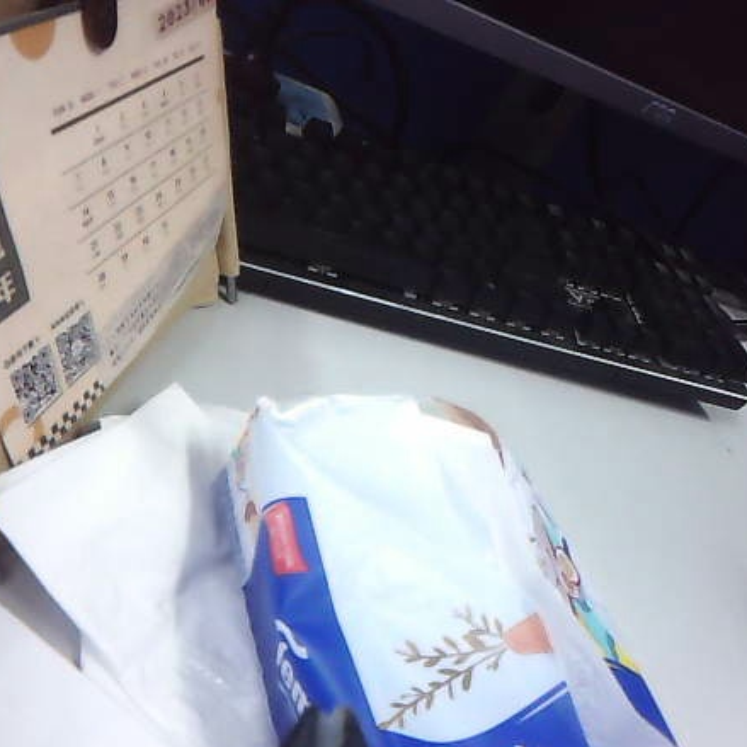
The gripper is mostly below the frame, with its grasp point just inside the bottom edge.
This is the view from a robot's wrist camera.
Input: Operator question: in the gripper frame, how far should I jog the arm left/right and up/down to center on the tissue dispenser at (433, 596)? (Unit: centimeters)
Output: right 1.6 centimetres; down 7.0 centimetres
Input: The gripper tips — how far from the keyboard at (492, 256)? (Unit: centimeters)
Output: 38.6 centimetres
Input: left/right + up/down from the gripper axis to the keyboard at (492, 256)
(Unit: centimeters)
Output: right 5.8 centimetres; down 6.1 centimetres
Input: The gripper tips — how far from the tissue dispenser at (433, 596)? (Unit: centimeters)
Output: 12.2 centimetres
